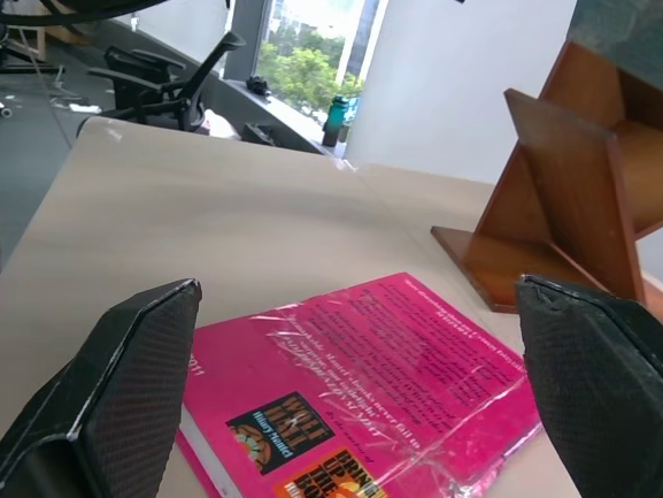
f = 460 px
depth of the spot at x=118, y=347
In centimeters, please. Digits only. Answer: 6.8
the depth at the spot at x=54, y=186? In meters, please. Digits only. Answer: 0.407
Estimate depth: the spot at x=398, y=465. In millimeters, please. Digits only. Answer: 221
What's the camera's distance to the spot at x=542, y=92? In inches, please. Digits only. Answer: 20.3
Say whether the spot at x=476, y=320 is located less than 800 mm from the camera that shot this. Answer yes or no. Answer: Yes.
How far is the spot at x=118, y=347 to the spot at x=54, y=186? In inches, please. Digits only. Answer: 16.2
